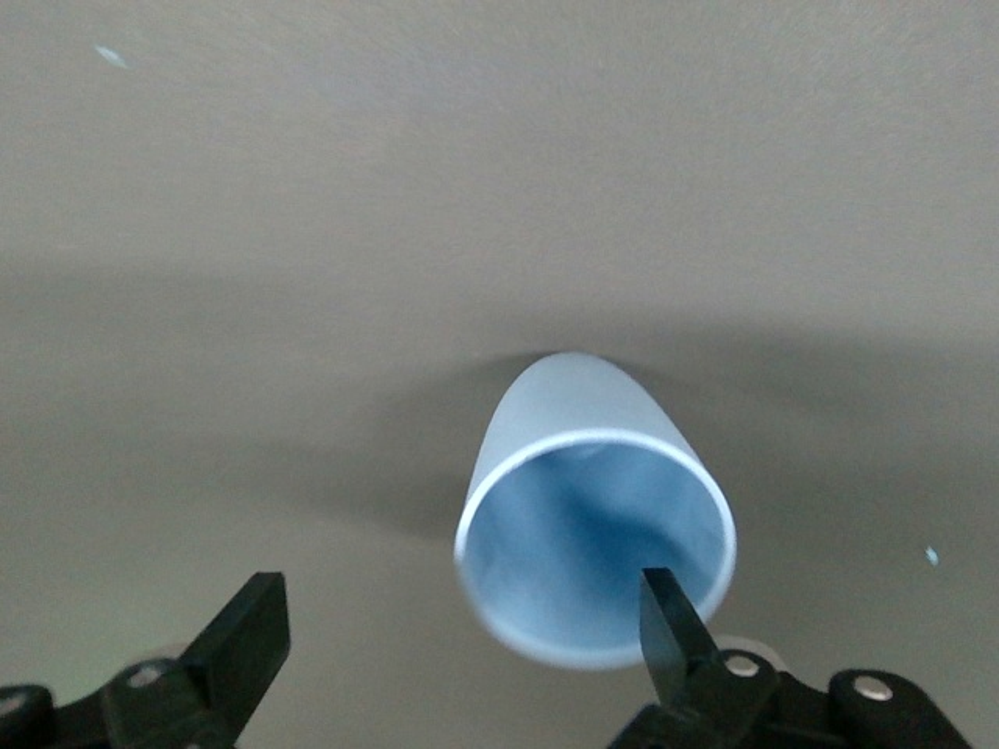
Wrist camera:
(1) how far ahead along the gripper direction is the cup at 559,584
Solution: roughly 33 mm
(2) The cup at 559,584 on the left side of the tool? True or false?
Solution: false
